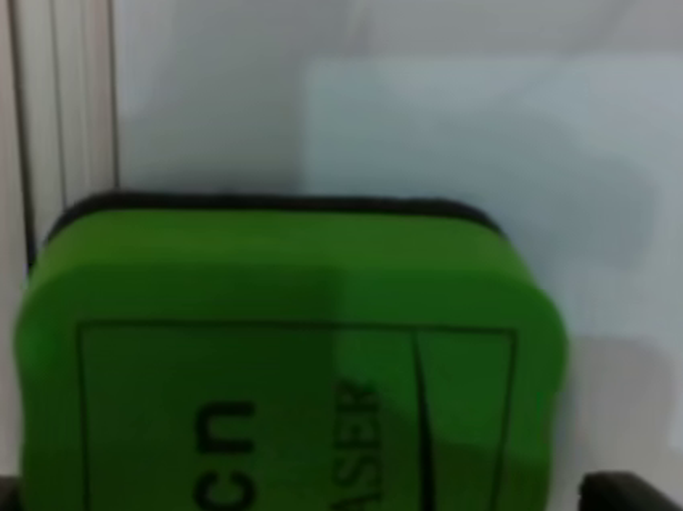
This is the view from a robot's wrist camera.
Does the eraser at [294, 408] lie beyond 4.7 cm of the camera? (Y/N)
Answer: Y.
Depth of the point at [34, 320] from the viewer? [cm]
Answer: 9.7 cm.
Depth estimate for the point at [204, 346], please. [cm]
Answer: 9.9 cm.
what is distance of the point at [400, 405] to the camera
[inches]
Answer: 4.1 in.
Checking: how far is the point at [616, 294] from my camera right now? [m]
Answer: 0.140 m.
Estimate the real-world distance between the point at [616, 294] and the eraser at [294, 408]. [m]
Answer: 0.058 m.
